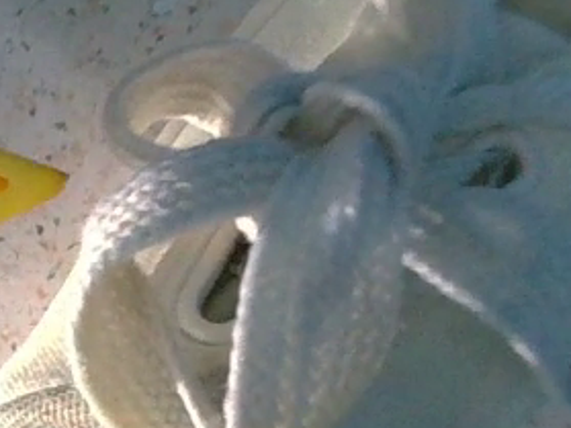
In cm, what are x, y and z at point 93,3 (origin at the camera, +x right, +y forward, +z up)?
(-4.9, 20.4, 5.4)

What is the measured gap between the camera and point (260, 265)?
0.253ft

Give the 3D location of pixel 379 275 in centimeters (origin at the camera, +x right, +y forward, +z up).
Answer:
(0.9, 8.1, -0.6)

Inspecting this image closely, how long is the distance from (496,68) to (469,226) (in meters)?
0.047

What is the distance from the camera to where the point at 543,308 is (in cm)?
10.3

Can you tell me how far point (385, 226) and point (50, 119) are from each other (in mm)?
141

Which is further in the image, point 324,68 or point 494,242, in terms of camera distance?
point 324,68

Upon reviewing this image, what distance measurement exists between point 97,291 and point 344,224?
27 millimetres

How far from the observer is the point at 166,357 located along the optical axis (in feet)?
0.295

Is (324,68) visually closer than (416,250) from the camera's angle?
No

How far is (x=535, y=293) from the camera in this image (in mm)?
102

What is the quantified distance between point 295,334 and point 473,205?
1.28 inches

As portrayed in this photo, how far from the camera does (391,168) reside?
8.7cm

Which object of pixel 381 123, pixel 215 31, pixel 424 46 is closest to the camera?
pixel 381 123

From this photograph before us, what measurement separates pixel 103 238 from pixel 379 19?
0.074 meters

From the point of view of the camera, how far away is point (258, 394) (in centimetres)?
7.6

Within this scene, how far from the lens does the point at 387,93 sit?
0.090 metres

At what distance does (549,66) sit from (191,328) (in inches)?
2.81

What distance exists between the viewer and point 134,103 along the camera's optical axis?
0.130 m

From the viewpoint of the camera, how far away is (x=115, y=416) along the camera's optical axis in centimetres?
8.9

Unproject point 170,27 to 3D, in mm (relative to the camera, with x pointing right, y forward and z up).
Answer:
(-29, 200, 46)

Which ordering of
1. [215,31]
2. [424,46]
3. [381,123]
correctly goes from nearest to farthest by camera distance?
[381,123] < [424,46] < [215,31]

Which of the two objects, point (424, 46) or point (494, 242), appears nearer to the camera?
point (494, 242)
